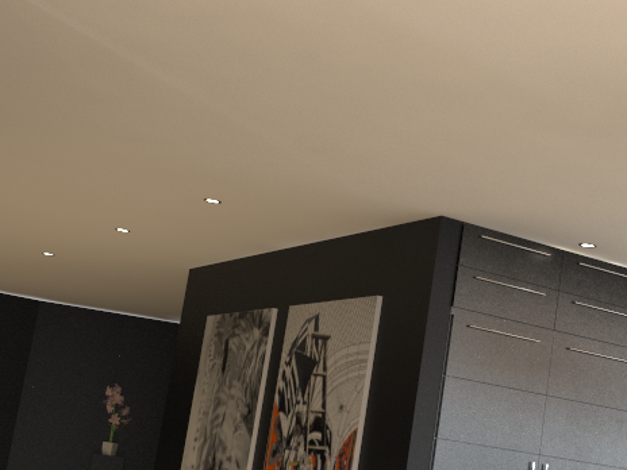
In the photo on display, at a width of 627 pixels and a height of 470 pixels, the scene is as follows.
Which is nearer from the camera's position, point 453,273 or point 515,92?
point 515,92

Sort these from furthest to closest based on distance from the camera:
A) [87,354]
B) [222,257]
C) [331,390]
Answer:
1. [87,354]
2. [222,257]
3. [331,390]

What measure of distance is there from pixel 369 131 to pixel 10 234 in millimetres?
5040

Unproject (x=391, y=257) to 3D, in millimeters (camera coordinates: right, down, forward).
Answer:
(452, 130, 6937)

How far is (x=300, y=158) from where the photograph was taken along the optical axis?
585 centimetres

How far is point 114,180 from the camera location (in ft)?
23.0

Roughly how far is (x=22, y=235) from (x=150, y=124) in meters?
4.11

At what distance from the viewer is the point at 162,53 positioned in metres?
4.65

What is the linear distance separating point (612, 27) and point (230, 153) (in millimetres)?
2686

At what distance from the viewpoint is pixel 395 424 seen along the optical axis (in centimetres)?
648

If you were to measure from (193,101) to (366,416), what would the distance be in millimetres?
2373

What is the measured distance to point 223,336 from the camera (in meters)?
8.80

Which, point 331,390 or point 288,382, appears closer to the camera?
point 331,390

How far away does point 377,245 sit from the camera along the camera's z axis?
7.11 m

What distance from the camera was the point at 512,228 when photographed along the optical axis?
6.60 meters

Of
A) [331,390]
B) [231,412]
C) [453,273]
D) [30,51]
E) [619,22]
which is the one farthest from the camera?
[231,412]

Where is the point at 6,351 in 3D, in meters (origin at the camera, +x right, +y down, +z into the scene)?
(-3.35, 1.29, 13.58)

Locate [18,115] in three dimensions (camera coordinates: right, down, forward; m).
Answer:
(-1.40, -0.57, 5.93)

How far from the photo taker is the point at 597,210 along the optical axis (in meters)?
5.88

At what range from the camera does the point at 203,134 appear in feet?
18.7

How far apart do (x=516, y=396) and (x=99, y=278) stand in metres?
5.63

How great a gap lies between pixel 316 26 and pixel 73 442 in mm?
10339
